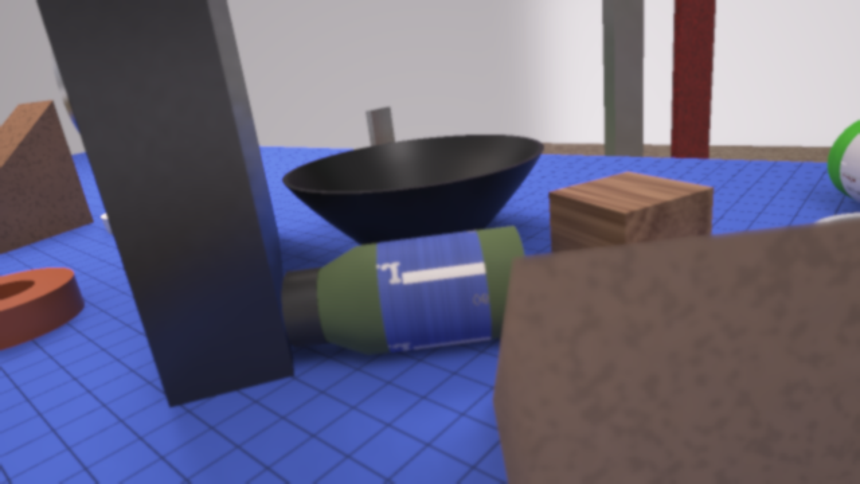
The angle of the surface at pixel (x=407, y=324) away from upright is 7°.
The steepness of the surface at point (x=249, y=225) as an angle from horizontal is 90°.
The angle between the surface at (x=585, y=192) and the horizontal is 0°.
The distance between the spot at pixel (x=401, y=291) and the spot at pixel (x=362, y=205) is 71 millimeters.
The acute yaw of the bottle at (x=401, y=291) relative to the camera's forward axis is 90°.
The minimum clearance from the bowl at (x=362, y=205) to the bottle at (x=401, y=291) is 29 millimeters.
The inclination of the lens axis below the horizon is 19°.
